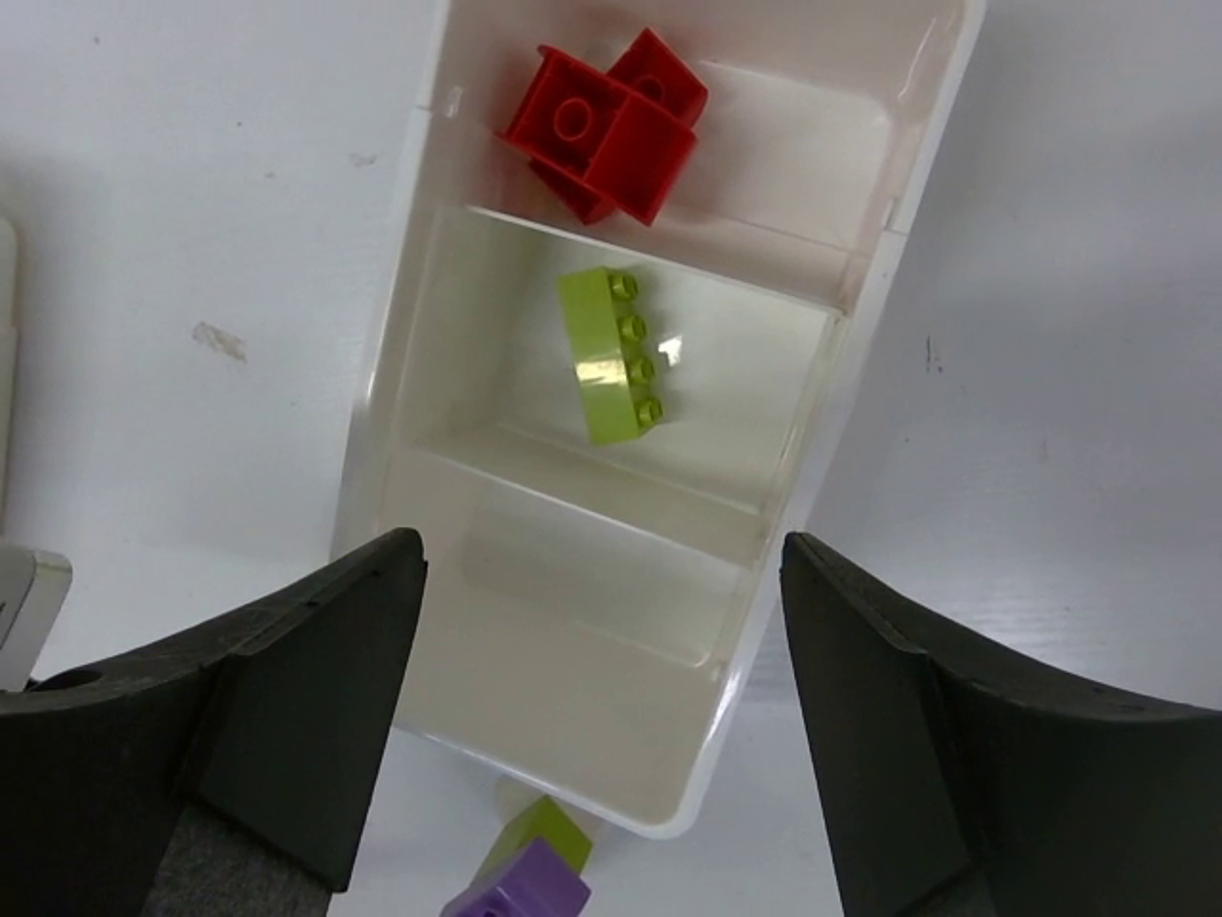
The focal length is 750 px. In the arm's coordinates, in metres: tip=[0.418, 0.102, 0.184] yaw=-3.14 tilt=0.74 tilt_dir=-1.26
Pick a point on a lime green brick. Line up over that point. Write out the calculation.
Lime green brick: pixel (613, 363)
Where the gripper would land: (723, 436)
Error right in the image ≈ -0.036 m
Error up in the image ≈ 0.030 m
Image right, in the arm's axes = (cos(yaw), sin(yaw)) = (cos(-3.14), sin(-3.14)) = (-1.000, -0.002)
Image up, in the arm's axes = (-sin(yaw), cos(yaw)) = (0.002, -1.000)
Move = error right × image right + error up × image up = -0.036 × (-1.000, -0.002) + 0.030 × (0.002, -1.000) = (0.036, -0.030) m
Target = tip + move = (0.418, 0.102) + (0.036, -0.030) = (0.454, 0.072) m
Distance to move = √(0.036² + (-0.030)²) = 0.047 m
Lined up before the move (within 0.02 m)? 0.047 ≥ 0.02, so no
